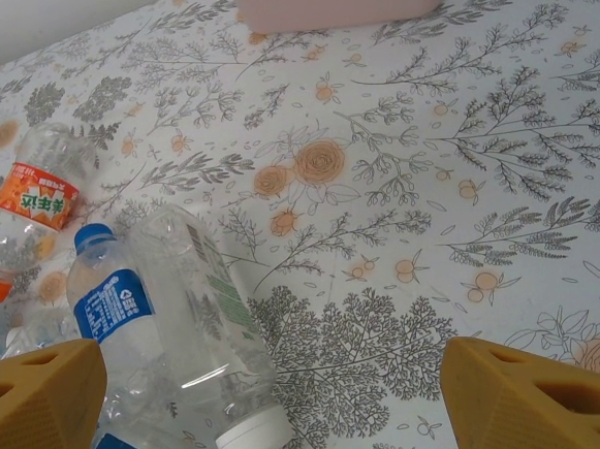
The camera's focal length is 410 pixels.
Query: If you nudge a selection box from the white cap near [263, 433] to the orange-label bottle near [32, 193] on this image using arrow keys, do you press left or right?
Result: left
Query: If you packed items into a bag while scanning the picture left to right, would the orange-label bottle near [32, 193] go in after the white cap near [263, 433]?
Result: no
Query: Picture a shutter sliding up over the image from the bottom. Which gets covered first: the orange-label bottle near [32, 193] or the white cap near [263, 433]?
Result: the white cap
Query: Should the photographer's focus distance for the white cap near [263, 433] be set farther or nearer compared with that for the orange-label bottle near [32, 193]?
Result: nearer
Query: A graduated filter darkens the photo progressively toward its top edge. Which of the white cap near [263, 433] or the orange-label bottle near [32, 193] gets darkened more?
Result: the orange-label bottle
